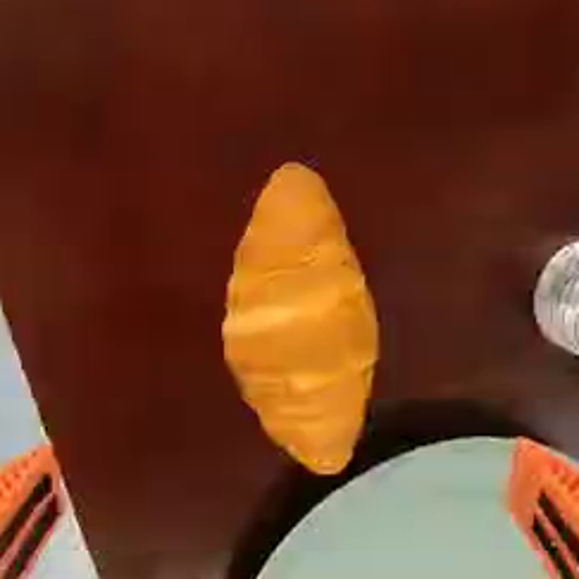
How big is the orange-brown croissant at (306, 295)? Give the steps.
Actual size ≈ 12.0 cm
Edges: (281, 447), (325, 183)
Size in pixels = √((325 - 281)² + (447 - 183)²) = 268 px
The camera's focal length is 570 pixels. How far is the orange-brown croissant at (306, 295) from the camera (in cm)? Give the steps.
Distance from the camera = focal length · actual size / size in pixels = 570 · 12.0 / 268 = 25.5 cm
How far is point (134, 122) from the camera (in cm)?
24.7
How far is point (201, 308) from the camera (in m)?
0.272
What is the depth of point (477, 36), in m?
0.273
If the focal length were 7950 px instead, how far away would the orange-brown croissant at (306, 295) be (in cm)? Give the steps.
Distance from the camera = focal length · actual size / size in pixels = 7950 · 12.0 / 268 = 356.0 cm
